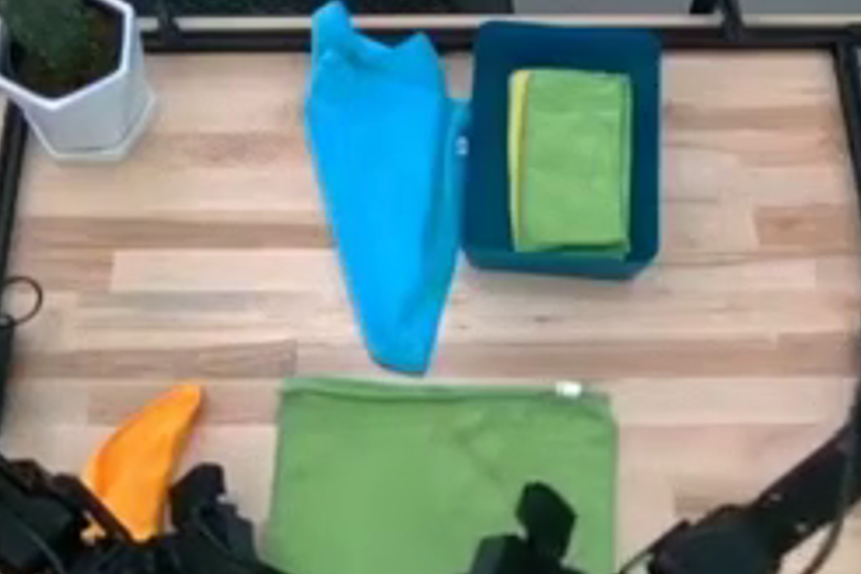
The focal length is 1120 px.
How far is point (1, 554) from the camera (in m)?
0.777
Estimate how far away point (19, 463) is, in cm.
80.0
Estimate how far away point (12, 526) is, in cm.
77.5
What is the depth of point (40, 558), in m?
0.799
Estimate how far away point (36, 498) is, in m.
0.780
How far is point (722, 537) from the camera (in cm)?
72.8
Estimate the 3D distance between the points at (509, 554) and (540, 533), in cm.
7.8
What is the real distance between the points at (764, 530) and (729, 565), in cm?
3.5
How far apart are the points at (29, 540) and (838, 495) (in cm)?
54.6
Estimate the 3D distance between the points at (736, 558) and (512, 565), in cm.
16.0
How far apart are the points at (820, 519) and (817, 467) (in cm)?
3.3
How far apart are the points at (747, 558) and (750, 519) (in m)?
0.026
